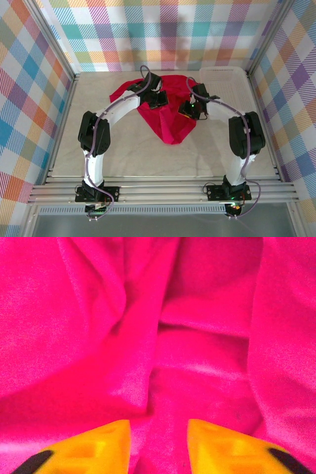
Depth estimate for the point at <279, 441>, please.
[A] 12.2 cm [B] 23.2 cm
[A] 12.2 cm
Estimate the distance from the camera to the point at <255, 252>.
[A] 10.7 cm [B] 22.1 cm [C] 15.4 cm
[A] 10.7 cm
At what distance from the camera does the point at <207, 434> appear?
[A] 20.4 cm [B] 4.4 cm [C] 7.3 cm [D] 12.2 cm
[C] 7.3 cm
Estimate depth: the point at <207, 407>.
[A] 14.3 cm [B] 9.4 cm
[A] 14.3 cm
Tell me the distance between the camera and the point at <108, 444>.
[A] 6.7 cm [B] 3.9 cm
[A] 6.7 cm
